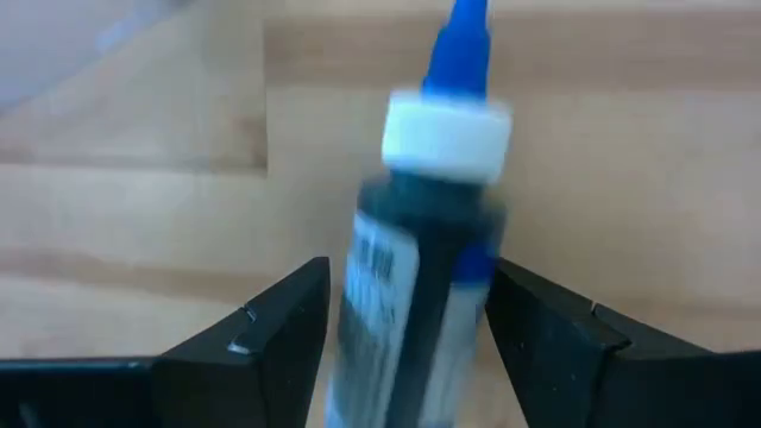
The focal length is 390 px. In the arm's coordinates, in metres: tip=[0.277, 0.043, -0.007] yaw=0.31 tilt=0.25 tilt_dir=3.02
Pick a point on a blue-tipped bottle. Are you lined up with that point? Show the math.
Blue-tipped bottle: at (429, 220)
Where the gripper would land: (416, 278)
Offset right in the picture: about 0.005 m
Offset up in the picture: about 0.025 m
Picture right, in the arm's axes = (cos(yaw), sin(yaw)) = (cos(0.31), sin(0.31)) = (0.952, 0.305)
Picture up, in the arm's axes = (-sin(yaw), cos(yaw)) = (-0.305, 0.952)
Move = offset right * picture right + offset up * picture up = 0.005 * (0.952, 0.305) + 0.025 * (-0.305, 0.952) = (-0.003, 0.025) m
Goal = tip + move = (0.277, 0.043) + (-0.003, 0.025) = (0.274, 0.068) m
Length of the move = sqrt((-0.003)^2 + 0.025^2) = 0.025 m
Lined up (within 0.02 m)? 0.025 >= 0.02, so no
